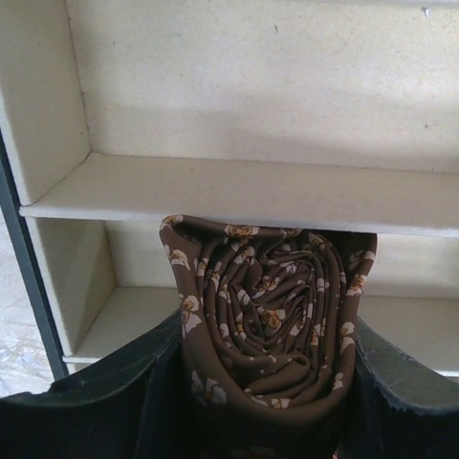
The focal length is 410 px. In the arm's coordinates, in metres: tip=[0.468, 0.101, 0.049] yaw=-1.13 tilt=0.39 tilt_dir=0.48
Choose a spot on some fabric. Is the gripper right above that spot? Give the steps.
Fabric: at (271, 281)
Spot straight below the gripper: (276, 256)
Offset right in the picture ≈ 0.002 m
Offset up in the picture ≈ 0.026 m (measured in the arm's xy plane; from this camera angle, the point appears below the landing spot)
Picture right, in the arm's axes = (cos(yaw), sin(yaw)) = (cos(-1.13), sin(-1.13)) = (0.427, -0.904)
Picture up, in the arm's axes = (-sin(yaw), cos(yaw)) = (0.904, 0.427)
Move = offset right × picture right + offset up × picture up = 0.002 × (0.427, -0.904) + 0.026 × (0.904, 0.427) = (0.024, 0.009) m
New position = tip + move = (0.468, 0.101) + (0.024, 0.009) = (0.492, 0.110) m
Distance to move = √(0.024² + 0.009²) = 0.026 m
Lined up (within 0.02 m)? 0.026 ≥ 0.02, so no
